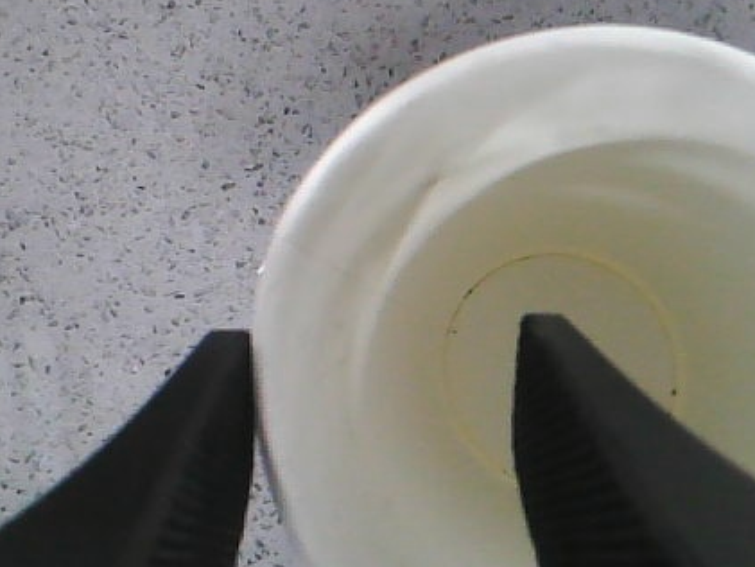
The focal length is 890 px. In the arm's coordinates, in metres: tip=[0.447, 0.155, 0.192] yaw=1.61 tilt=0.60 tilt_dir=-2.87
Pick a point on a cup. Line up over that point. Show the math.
Cup: at (648, 185)
Spot straight below the gripper: (424, 364)
Gap right in the image ≈ 0.042 m
Gap up in the image ≈ 0.031 m
Image right, in the arm's axes = (cos(yaw), sin(yaw)) = (cos(1.61), sin(1.61)) = (-0.039, 0.999)
Image up, in the arm's axes = (-sin(yaw), cos(yaw)) = (-0.999, -0.039)
Move = gap right × image right + gap up × image up = 0.042 × (-0.039, 0.999) + 0.031 × (-0.999, -0.039) = (-0.033, 0.041) m
Goal = tip + move = (0.447, 0.155) + (-0.033, 0.041) = (0.414, 0.196) m
Distance to move = √((-0.033)² + 0.041²) = 0.053 m
Already lined up (within 0.02 m)? 0.053 ≥ 0.02, so no
